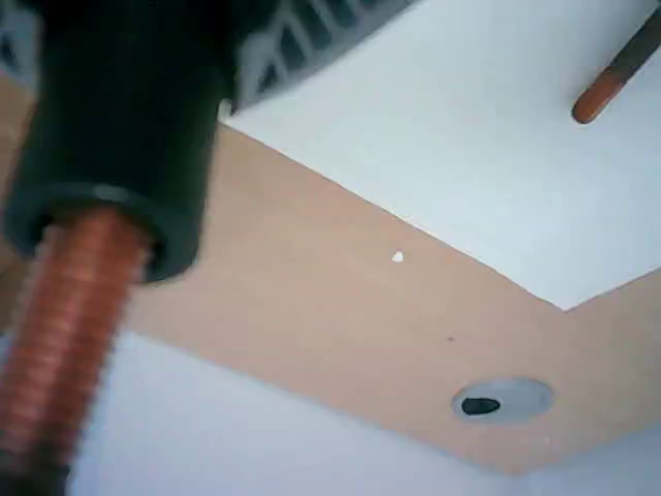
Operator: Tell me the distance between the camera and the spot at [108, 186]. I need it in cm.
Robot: 5.7
